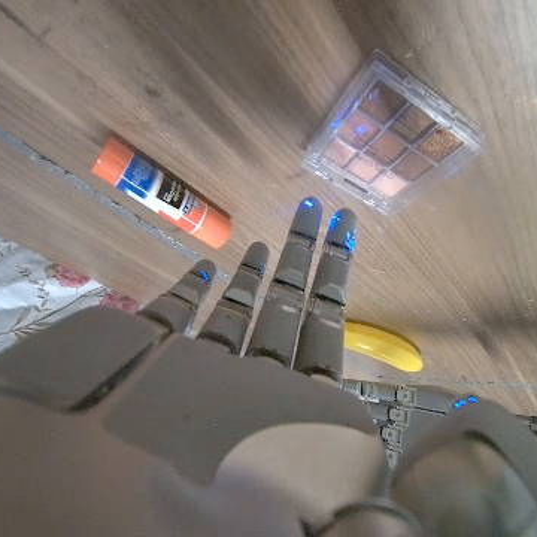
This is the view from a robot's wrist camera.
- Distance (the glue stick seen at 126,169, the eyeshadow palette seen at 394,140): 7.1 inches
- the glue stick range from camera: 9.2 inches
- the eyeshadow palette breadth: 2.8 inches
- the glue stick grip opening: 1.1 inches
